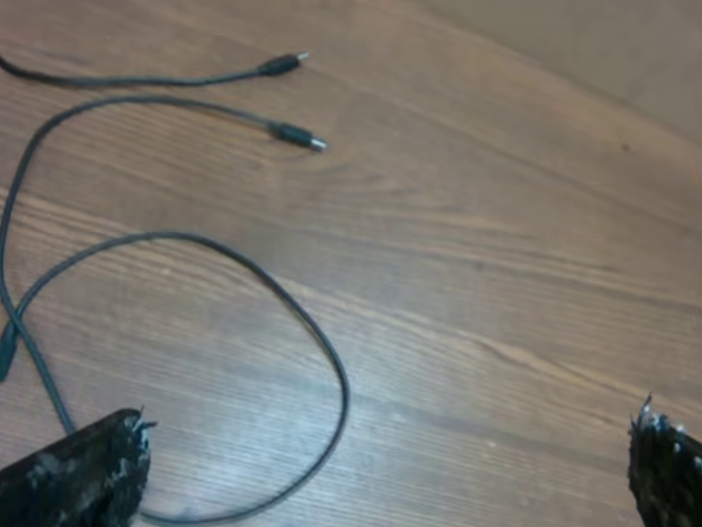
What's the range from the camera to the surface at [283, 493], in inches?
12.8 in.
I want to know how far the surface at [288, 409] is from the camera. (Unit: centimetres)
Approximately 34.7 cm.
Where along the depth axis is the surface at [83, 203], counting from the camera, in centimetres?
About 36.2 cm from the camera.
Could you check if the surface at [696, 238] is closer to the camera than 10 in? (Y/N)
N.
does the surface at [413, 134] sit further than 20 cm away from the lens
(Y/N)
Y.
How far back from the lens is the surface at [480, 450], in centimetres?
The camera is 37.6 cm from the surface at [480, 450].
